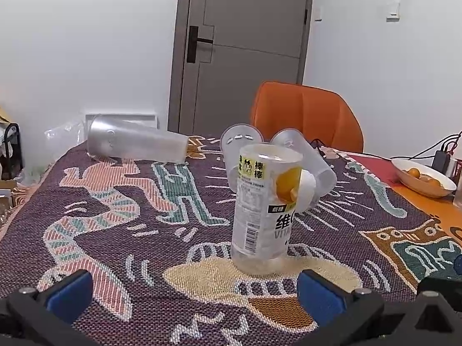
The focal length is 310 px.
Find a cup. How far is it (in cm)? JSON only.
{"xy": [112, 136], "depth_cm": 55.2}
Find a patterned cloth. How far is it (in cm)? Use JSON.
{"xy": [149, 227], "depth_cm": 38.1}
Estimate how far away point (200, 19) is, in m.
1.665
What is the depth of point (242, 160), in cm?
28.0
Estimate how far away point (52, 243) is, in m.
0.326
